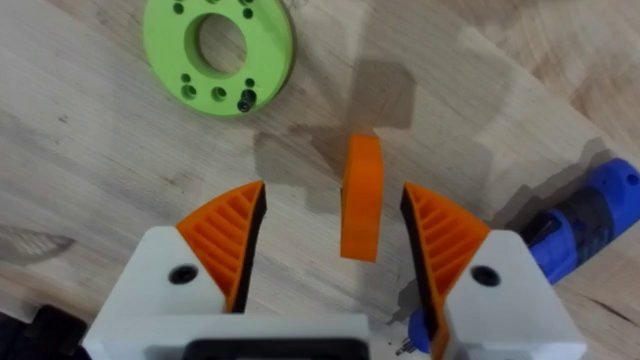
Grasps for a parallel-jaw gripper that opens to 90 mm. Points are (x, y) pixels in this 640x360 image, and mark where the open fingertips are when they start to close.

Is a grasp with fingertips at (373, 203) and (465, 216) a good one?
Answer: No

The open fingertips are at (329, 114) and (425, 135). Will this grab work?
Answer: No

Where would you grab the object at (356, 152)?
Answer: [[326, 194], [397, 205]]

